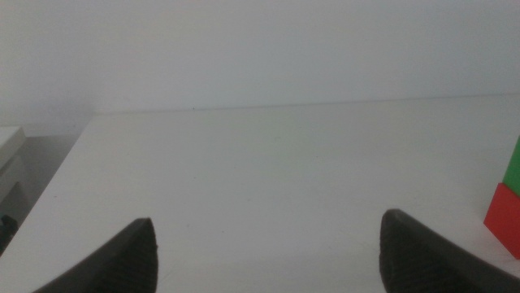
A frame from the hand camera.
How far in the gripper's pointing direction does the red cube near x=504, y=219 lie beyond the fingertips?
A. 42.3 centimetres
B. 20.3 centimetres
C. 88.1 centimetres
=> B. 20.3 centimetres
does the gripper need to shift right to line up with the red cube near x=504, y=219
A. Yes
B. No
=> A. Yes
